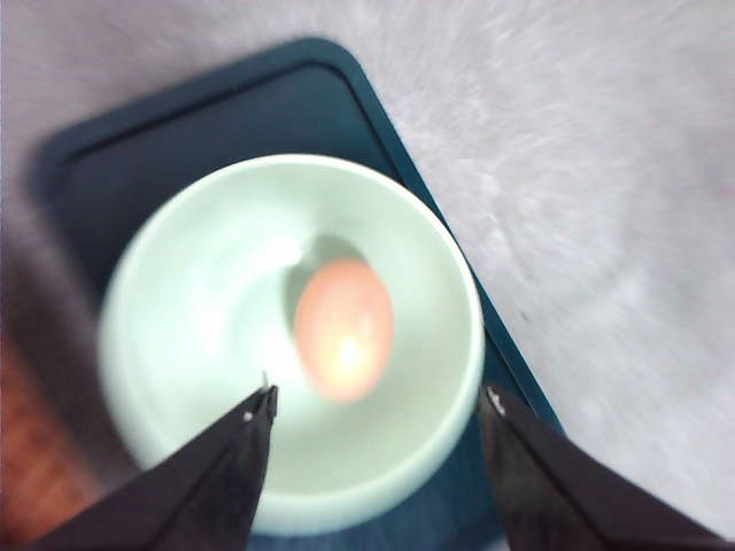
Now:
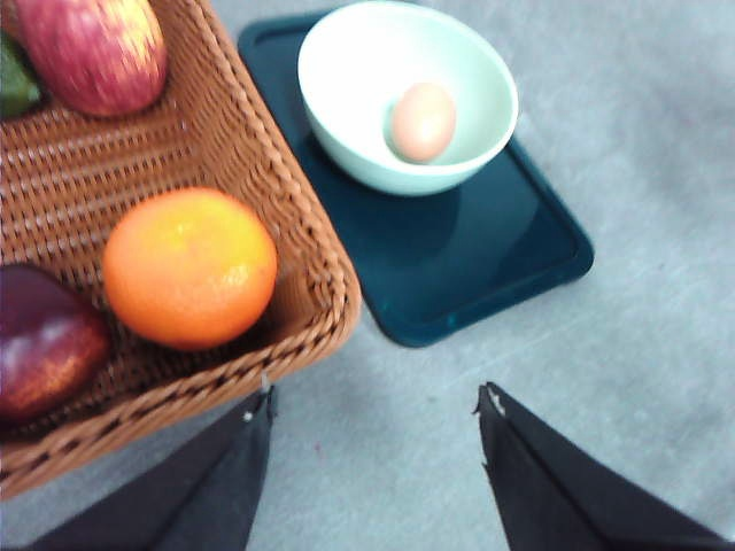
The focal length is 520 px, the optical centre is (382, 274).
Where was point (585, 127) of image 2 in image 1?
[582, 237]
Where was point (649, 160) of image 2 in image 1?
[664, 277]
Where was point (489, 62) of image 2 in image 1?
[440, 242]
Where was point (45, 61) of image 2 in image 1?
out of view
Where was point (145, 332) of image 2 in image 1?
out of view
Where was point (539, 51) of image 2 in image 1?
[525, 98]
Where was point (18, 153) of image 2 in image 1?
out of view
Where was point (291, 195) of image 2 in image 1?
out of view
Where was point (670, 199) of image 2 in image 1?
[684, 340]
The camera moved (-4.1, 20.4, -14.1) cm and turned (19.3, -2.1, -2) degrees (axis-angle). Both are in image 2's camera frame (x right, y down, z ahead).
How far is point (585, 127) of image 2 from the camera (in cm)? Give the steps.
Match in image 1: (582, 237)
Lens distortion: small
Corrected for the turn = (582, 237) rotated by (-19.3, 2.1, 2) degrees = (610, 424)
Disparity in y = 424 − 127 = 297 px
Pixels from centre = 424 − 274 = 150 px
Depth = (focal length × move down − pixels from centre × move ahead) / disparity = (520 × 20.4 − 150 × (-14.1)) / 297 = (10608 − (-2115)) / 297 = 12723 / 297 = 42.8 cm
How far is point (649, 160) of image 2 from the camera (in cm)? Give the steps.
Match in image 1: (664, 277)
Lens distortion: small
Corrected for the turn = (664, 277) rotated by (-19.3, 2.1, 2) degrees = (706, 473)
Disparity in y = 473 − 160 = 313 px
Pixels from centre = 473 − 274 = 199 px
Depth = (focal length × move down − pixels from centre × move ahead) / disparity = (520 × 20.4 − 199 × (-14.1)) / 313 = (10608 − (-2805.9)) / 313 = 13413.9 / 313 = 42.9 cm
